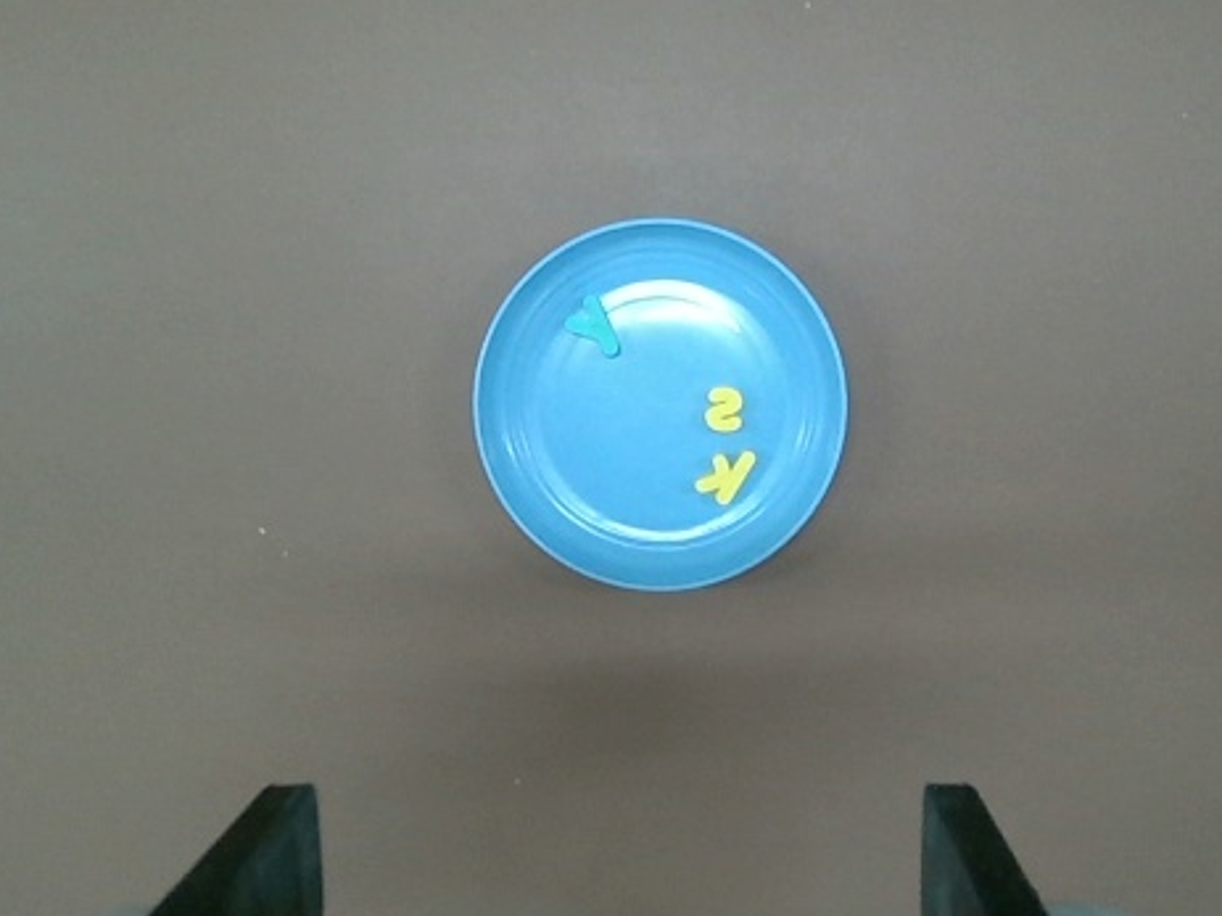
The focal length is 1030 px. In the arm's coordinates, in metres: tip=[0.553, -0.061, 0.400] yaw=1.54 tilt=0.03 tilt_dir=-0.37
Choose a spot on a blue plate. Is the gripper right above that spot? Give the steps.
Blue plate: pixel (661, 376)
Where the gripper would land: (678, 451)
Error right in the image ≈ -0.008 m
Error up in the image ≈ 0.041 m
Image right, in the arm's axes = (cos(yaw), sin(yaw)) = (cos(1.54), sin(1.54)) = (0.031, 1.000)
Image up, in the arm's axes = (-sin(yaw), cos(yaw)) = (-1.000, 0.031)
Move = error right × image right + error up × image up = -0.008 × (0.031, 1.000) + 0.041 × (-1.000, 0.031) = (-0.041, -0.007) m
Goal = tip + move = (0.553, -0.061) + (-0.041, -0.007) = (0.512, -0.068) m
Length of the move = √((-0.041)² + (-0.007)²) = 0.042 m
Lined up (within 0.02 m)? 0.042 ≥ 0.02, so no
